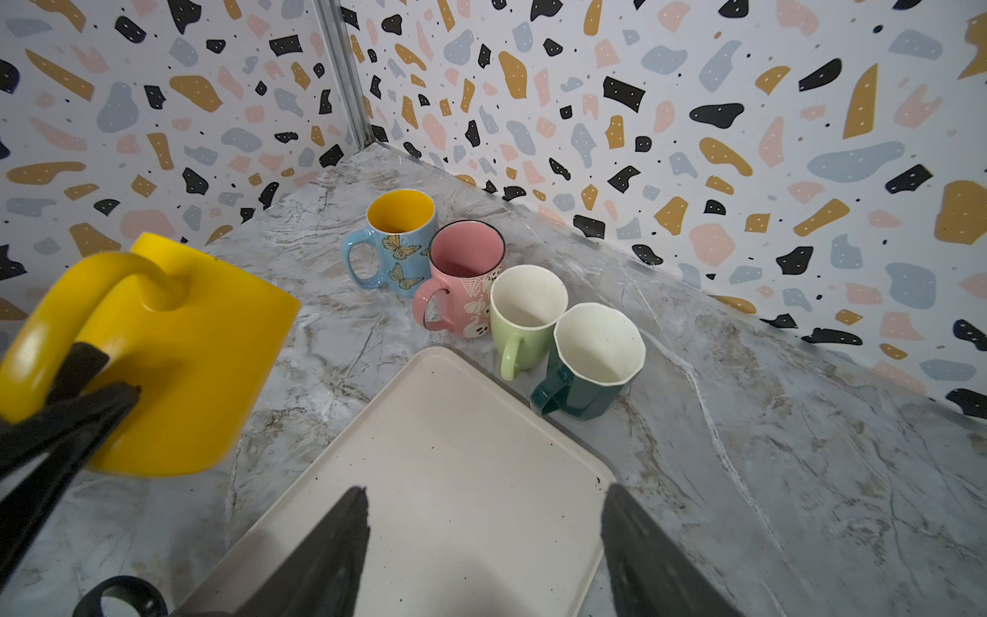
From the tips of the fingers, how far forward along the approach axis is the tray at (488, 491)? Use cm. Return JSON.
Answer: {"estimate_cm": 17.2}
Operator question: is the blue butterfly mug at (406, 238) to the gripper's left in this view? Return JSON.
Answer: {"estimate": true}
the red mug at (468, 247) or the yellow mug at (190, 324) closer to fingers
Return JSON.
Answer: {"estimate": "yellow mug"}
What advance is still needed to bring the fingertips level with the blue butterfly mug at (406, 238)? Use cm. Return JSON.
Answer: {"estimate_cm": 33.7}
